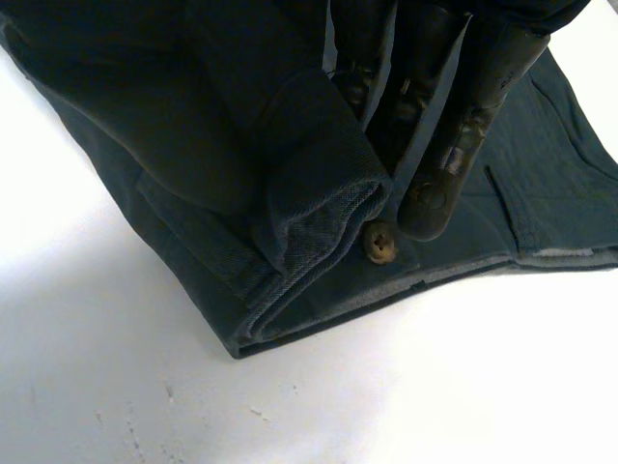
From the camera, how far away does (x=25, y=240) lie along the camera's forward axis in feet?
0.42

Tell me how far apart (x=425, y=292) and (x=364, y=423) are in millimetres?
70

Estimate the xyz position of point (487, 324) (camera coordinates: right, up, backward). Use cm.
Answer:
(9.5, -5.0, -19.9)

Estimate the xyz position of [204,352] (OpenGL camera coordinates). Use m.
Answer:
(-0.036, -0.044, -0.135)

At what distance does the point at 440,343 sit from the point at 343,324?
0.05 m

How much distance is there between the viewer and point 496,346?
0.641ft

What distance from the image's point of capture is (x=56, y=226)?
132mm

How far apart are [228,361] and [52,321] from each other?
0.06 meters

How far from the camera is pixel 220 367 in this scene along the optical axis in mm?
135

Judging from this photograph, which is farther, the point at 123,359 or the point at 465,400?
the point at 465,400

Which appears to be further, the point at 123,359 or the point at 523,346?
the point at 523,346

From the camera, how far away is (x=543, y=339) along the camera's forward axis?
0.21m

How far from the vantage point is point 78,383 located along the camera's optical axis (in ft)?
0.39

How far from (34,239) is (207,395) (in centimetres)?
8.0

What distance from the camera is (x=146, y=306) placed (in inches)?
5.23

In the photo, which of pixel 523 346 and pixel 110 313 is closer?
pixel 110 313

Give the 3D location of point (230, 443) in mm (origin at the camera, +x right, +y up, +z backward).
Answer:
(-25, -71, -125)

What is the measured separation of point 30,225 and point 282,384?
105mm

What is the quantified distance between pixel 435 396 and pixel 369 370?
35mm

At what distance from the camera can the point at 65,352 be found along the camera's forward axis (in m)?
0.12

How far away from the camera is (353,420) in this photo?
0.15m
